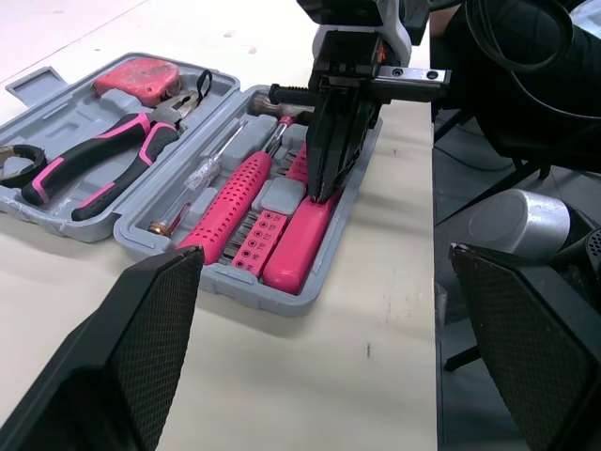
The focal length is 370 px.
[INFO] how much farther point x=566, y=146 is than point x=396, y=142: 55.6 cm
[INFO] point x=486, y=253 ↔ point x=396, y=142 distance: 24.7 cm
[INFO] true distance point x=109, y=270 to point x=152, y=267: 14.9 cm
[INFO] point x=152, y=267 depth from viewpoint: 7.5 cm
